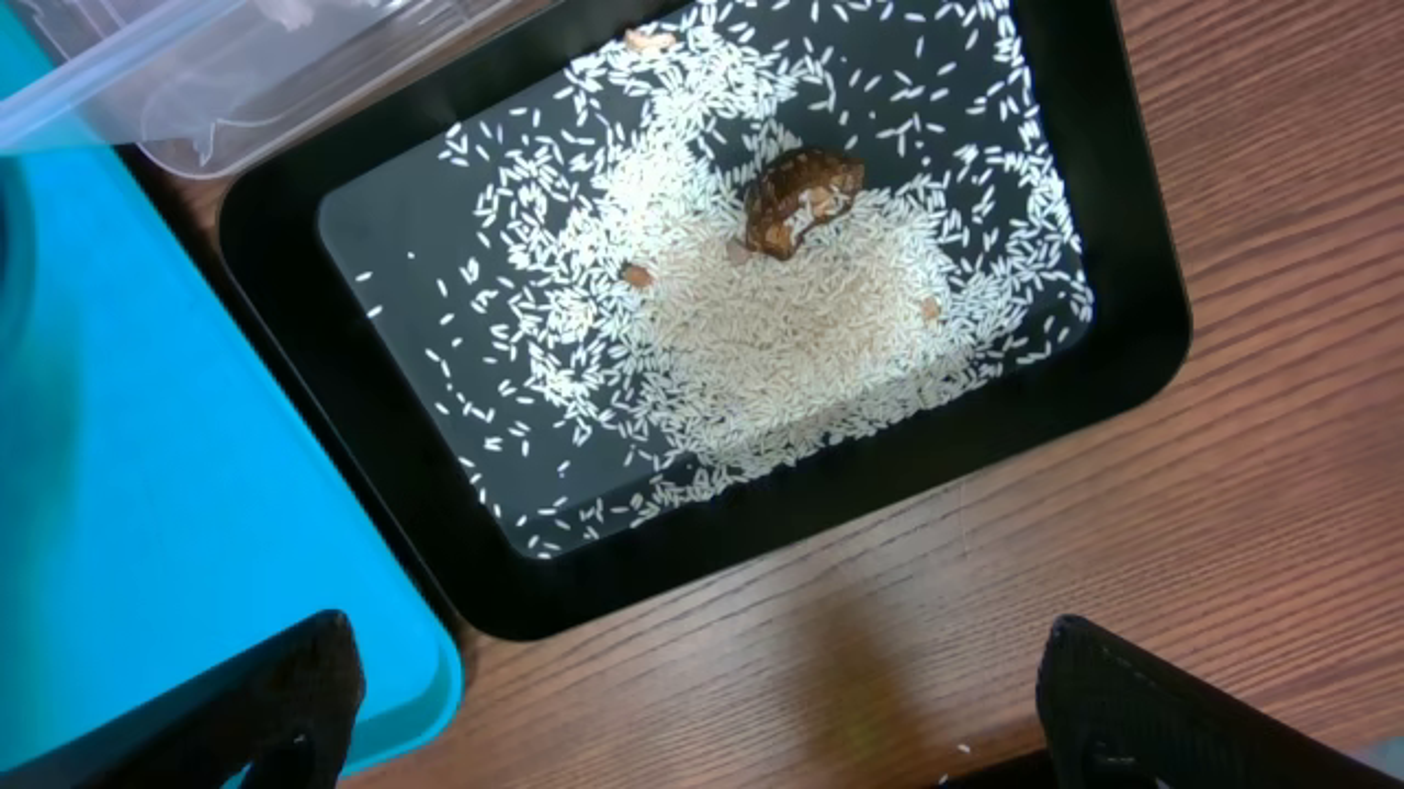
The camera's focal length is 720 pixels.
### What is the direct line distance between the black tray at (x=518, y=595) and the brown food scrap at (x=812, y=178)? In inches, please. Answer in JSON.
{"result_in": 7.7}

### Tell me the actual length of the brown food scrap at (x=812, y=178). In inches, please. Answer in JSON.
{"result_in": 1.6}

